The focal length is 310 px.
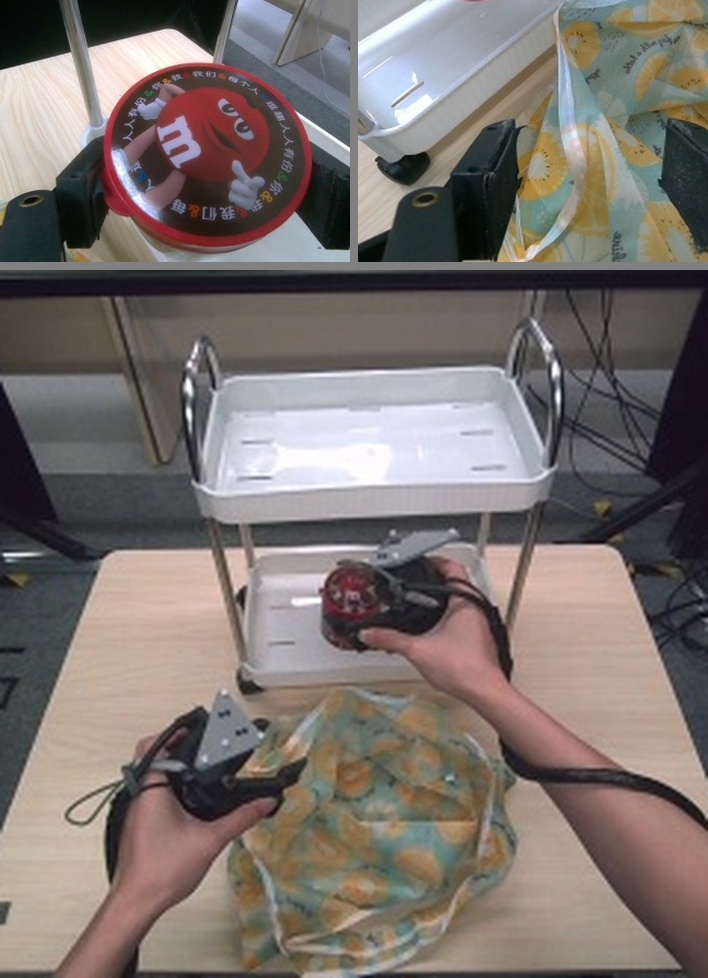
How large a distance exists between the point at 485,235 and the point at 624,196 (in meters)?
0.060

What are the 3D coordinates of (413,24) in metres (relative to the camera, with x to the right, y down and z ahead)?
(-0.139, -0.126, 0.372)

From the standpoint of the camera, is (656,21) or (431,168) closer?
(656,21)

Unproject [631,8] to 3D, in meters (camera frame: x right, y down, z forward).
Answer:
(0.065, -0.081, 0.194)

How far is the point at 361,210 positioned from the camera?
0.274 meters

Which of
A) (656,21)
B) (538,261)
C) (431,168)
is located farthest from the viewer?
(431,168)

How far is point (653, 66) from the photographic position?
0.701ft

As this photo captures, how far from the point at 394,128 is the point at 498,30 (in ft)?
0.553

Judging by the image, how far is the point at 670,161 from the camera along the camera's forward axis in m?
0.101

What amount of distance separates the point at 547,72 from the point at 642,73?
118 mm

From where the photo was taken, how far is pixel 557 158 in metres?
0.192

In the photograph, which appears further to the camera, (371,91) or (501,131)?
(371,91)

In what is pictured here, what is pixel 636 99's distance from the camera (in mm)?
225

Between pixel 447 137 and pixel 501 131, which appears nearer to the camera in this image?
pixel 501 131

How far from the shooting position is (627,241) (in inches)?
4.50

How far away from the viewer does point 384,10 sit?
36.9cm

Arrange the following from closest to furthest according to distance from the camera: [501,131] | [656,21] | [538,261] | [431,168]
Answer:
[501,131] → [538,261] → [656,21] → [431,168]

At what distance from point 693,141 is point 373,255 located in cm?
8.4

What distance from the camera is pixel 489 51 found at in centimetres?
32.2

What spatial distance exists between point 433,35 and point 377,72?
0.071m

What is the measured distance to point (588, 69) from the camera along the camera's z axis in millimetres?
218

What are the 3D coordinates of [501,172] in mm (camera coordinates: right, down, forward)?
(-8, 11, 83)

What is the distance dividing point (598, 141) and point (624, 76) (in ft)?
0.360
